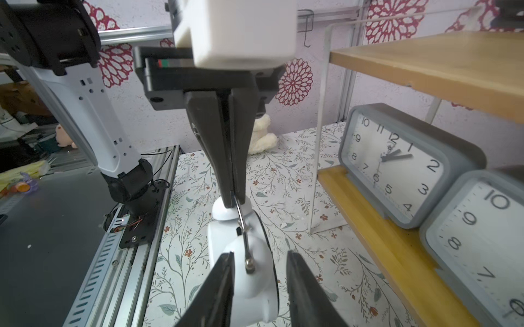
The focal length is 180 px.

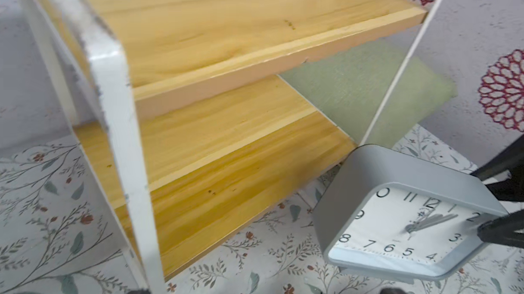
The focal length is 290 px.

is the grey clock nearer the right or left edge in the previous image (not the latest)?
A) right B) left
A)
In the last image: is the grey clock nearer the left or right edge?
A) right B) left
A)
